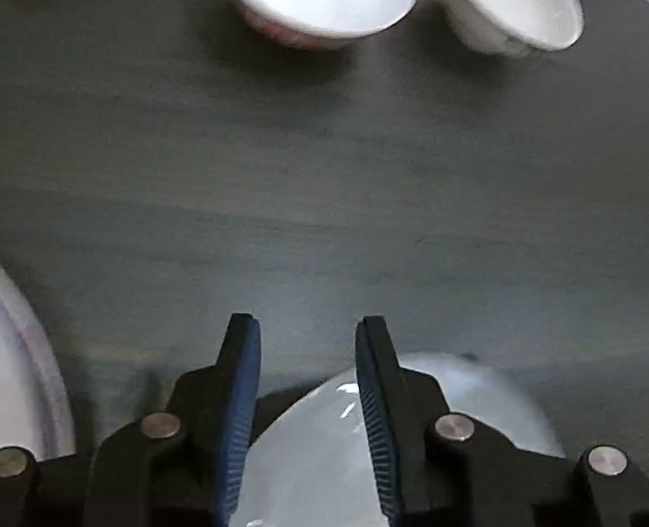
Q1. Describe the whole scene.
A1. A black two-fingered gripper reaches in from the bottom of the view over a dark grey surface with faint streaks. Two small pale bowls or cups are partly visible at the top, with part of a pale dish at the left edge. A shiny white rounded object sits at the bottom, partly hidden by the gripper.

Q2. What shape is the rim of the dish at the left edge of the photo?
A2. Curved, like part of a circle

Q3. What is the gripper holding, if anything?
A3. Nothing visible; its fingers are open

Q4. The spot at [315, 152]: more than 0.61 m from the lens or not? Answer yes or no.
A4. No

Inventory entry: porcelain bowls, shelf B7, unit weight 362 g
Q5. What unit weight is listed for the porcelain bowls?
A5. 362 g

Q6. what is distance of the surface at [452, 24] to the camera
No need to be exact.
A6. Looks like 0.31 m.

